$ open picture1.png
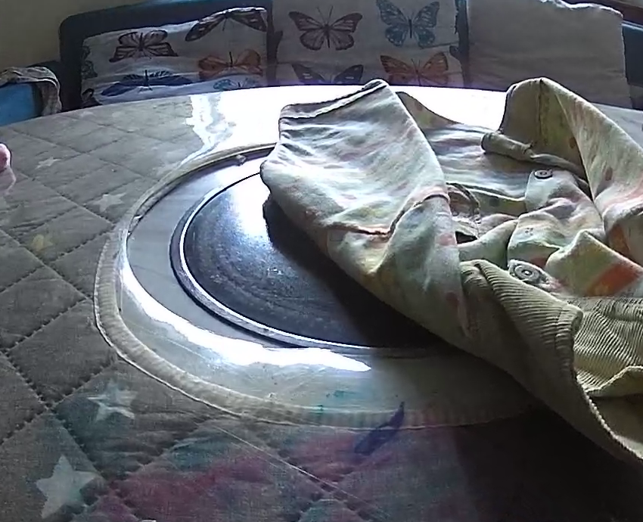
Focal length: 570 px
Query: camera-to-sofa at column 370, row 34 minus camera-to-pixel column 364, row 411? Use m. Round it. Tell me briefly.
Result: 1.5 m farther.
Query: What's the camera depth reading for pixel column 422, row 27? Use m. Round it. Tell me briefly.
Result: The camera is 1.7 m from pixel column 422, row 27.
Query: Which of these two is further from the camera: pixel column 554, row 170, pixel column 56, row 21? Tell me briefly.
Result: Pixel column 56, row 21 is further.
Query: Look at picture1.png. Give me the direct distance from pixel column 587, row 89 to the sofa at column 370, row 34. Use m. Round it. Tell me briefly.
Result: Close to 0.8 m.
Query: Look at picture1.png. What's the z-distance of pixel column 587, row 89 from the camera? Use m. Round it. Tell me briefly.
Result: The depth is 1.8 m.
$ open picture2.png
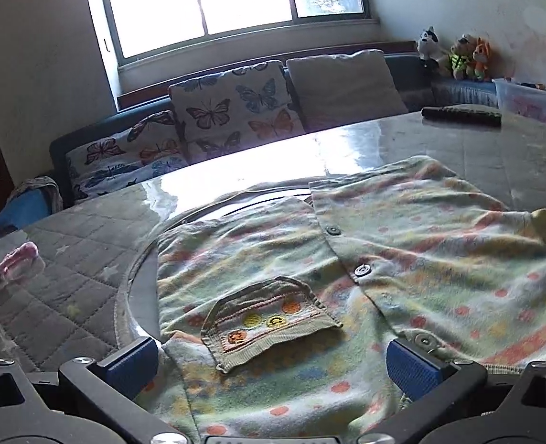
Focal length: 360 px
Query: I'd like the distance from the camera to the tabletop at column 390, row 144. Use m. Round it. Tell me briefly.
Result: It's 0.5 m away.
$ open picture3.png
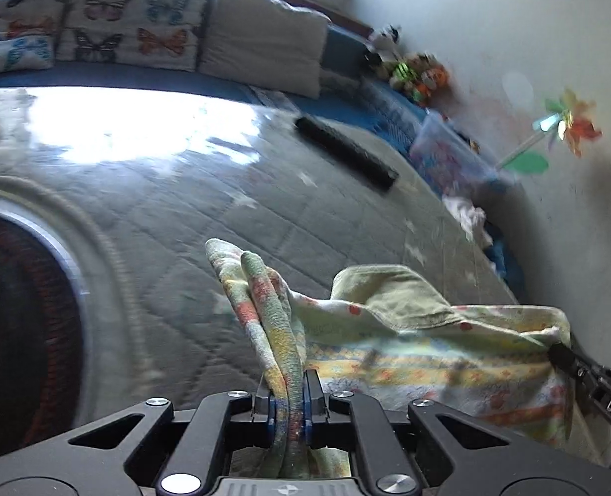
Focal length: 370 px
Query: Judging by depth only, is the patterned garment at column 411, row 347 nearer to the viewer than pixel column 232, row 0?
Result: yes
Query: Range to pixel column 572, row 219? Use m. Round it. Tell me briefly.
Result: Its depth is about 1.2 m.
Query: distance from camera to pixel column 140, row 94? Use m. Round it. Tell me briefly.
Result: Depth: 0.4 m.
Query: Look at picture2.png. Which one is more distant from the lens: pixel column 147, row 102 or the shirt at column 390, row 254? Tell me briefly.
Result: pixel column 147, row 102
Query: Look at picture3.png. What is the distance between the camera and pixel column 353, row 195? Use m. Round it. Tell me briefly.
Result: That's 0.4 m.
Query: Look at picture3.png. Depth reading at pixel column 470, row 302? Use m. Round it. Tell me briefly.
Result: Its depth is about 0.4 m.
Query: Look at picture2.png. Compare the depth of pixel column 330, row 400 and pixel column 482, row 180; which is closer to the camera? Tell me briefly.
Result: Pixel column 330, row 400 is nearer the lens.
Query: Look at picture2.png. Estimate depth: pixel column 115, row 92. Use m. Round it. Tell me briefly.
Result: Depth: 1.9 m.
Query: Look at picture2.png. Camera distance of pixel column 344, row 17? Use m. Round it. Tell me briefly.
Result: I'd say 2.6 m.
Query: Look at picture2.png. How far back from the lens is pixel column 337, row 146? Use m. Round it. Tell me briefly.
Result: Its depth is about 0.6 m.
